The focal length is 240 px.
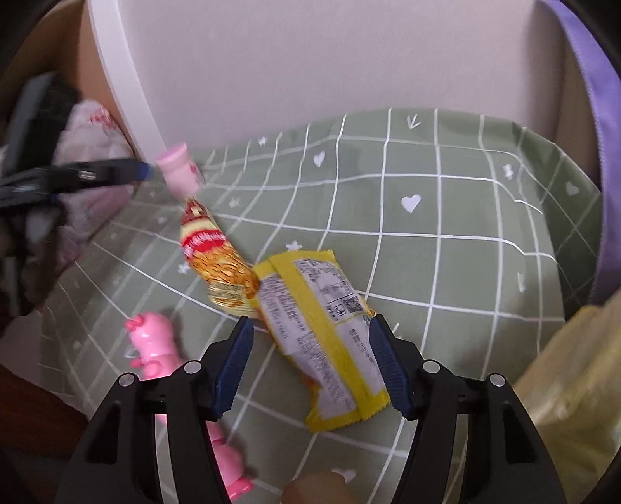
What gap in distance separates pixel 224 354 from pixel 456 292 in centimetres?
14.3

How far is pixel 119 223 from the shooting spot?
30.1cm

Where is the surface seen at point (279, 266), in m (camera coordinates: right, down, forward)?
(-0.021, 0.003, 0.161)

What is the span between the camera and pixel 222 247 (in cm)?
17.4

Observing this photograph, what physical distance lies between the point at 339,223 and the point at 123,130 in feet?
1.425

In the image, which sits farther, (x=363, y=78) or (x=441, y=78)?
(x=363, y=78)

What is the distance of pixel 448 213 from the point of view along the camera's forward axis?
15.1 cm

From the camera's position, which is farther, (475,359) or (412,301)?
(412,301)

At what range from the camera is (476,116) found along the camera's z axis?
0.155 metres

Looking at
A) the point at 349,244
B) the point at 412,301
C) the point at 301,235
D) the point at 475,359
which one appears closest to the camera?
the point at 475,359

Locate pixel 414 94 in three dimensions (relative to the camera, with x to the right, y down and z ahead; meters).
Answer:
(0.108, -0.172, 0.184)

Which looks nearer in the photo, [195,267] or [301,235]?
[195,267]

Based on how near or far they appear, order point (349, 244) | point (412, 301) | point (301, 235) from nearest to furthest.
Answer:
point (412, 301)
point (349, 244)
point (301, 235)

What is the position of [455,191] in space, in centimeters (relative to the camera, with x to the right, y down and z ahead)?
(11.0, -5.3, 15.1)

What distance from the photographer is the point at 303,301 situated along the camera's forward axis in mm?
147

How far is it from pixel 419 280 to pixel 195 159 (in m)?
0.389

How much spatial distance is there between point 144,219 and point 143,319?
21.3 centimetres

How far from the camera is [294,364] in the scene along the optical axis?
0.133 metres

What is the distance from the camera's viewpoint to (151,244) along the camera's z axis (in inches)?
9.81

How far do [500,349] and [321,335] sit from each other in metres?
0.120

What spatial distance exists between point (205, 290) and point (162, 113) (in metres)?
0.368

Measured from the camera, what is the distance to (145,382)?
6.6 cm

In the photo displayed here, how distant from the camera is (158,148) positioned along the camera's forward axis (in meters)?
0.373
